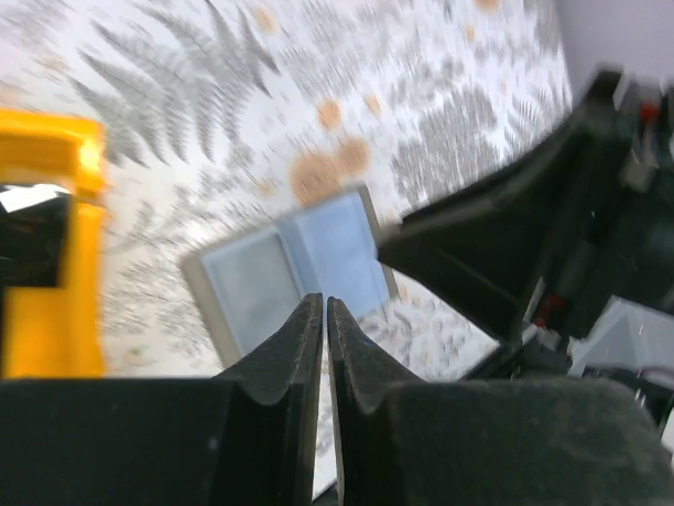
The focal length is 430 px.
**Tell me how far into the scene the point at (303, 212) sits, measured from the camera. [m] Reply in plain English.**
Maybe 0.335 m.

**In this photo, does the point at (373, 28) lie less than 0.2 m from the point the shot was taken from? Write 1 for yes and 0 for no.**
0

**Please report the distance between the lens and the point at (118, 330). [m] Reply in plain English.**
I'd estimate 0.269 m.

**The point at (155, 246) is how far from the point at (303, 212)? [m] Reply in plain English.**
Roughly 0.111 m.

